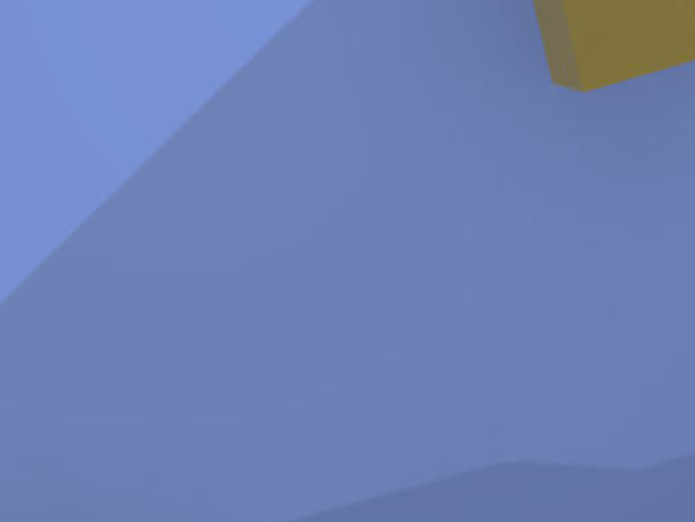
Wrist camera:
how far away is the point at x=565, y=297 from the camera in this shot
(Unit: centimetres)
Roughly 23.1 centimetres.
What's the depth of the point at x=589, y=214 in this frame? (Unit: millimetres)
Roughly 228 millimetres.
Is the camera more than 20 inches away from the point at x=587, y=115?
No.
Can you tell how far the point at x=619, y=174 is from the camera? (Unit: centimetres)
Roughly 22.6 centimetres.
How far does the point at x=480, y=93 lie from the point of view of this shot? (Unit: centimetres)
Roughly 22.3 centimetres.
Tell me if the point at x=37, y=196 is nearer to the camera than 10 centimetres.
No.
